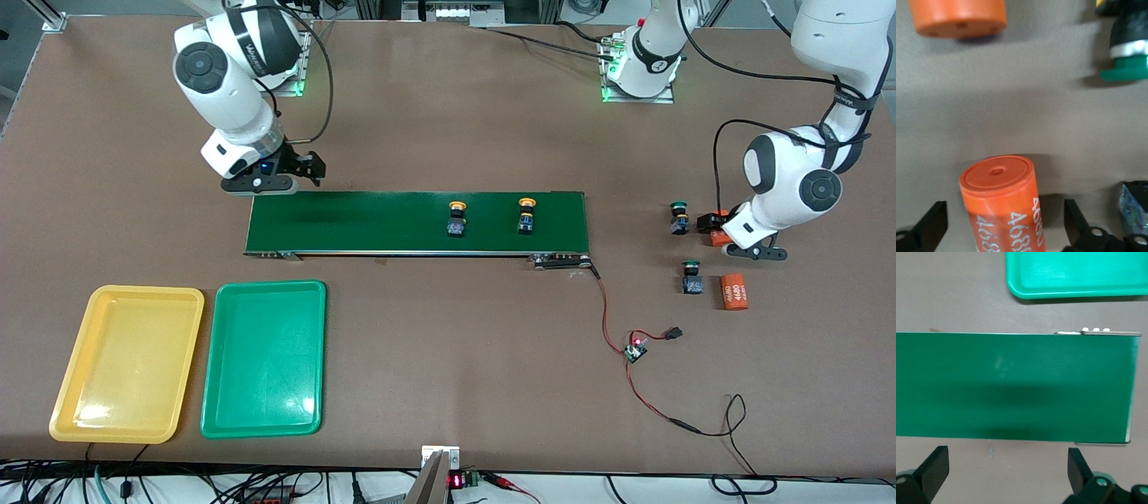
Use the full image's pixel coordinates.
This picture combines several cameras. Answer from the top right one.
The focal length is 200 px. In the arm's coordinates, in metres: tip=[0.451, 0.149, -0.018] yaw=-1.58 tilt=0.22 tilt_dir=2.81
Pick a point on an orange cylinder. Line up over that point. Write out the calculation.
Orange cylinder: pixel (1004, 207)
Where the gripper would land: (1006, 205)
Gap right in the picture ≈ 0.007 m
Gap up in the picture ≈ 0.038 m
Picture right, in the arm's axes = (cos(yaw), sin(yaw)) = (cos(-1.58), sin(-1.58)) = (-0.009, -1.000)
Picture up, in the arm's axes = (-sin(yaw), cos(yaw)) = (1.000, -0.009)
Move = gap right × picture right + gap up × picture up = 0.007 × (-0.009, -1.000) + 0.038 × (1.000, -0.009) = (0.038, -0.007) m
New position = tip + move = (0.451, 0.149) + (0.038, -0.007) = (0.489, 0.142) m
Distance to move = √(0.038² + (-0.007)²) = 0.039 m
Lined up to begin with (within 0.02 m)? 0.039 ≥ 0.02, so no
